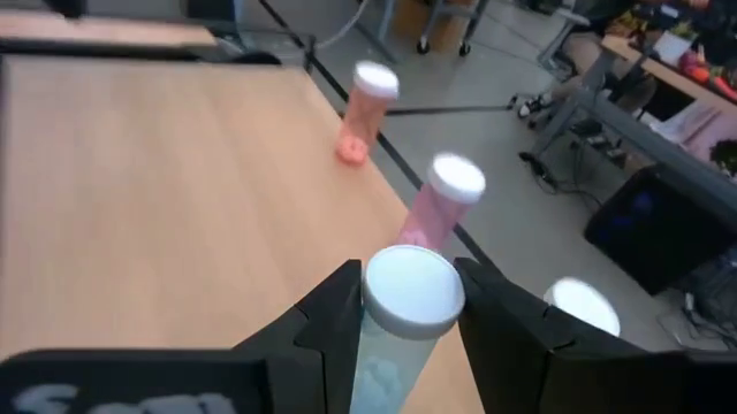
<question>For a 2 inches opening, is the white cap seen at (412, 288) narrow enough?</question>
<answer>Yes.</answer>
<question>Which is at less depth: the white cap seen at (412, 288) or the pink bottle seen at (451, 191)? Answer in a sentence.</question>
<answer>The white cap seen at (412, 288) and the pink bottle seen at (451, 191) differ in depth, and the closer of them is the white cap.</answer>
